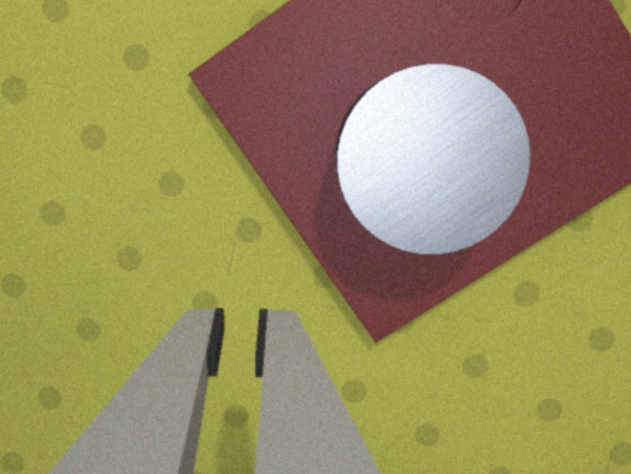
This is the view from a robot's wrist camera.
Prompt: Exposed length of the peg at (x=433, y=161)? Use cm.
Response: Roughly 3.4 cm.

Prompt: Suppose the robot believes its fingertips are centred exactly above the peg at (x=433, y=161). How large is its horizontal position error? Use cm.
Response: Roughly 5.5 cm.

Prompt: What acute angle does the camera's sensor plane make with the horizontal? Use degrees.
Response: Roughly 13 deg.

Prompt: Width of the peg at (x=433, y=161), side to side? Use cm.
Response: Roughly 5.2 cm.

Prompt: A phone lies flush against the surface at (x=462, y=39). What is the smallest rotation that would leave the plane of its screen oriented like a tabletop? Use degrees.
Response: Roughly 0 deg.

